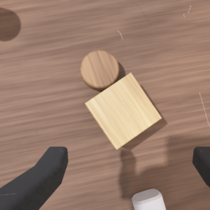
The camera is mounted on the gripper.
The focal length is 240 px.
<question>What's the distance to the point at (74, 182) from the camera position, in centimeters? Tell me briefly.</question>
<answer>The depth of the point at (74, 182) is 23.7 cm.</answer>
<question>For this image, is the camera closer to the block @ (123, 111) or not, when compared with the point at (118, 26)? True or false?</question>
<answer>true</answer>
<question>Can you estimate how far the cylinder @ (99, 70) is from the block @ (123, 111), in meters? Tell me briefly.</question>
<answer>Measured in 3D, the distance from the block @ (123, 111) to the cylinder @ (99, 70) is 0.048 m.</answer>
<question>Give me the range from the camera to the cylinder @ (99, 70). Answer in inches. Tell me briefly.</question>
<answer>The cylinder @ (99, 70) has a depth from the camera of 8.6 in.</answer>
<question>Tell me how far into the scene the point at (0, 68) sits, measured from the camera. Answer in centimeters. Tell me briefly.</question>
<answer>The point at (0, 68) sits 23.6 cm from the camera.</answer>
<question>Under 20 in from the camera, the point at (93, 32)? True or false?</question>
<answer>true</answer>
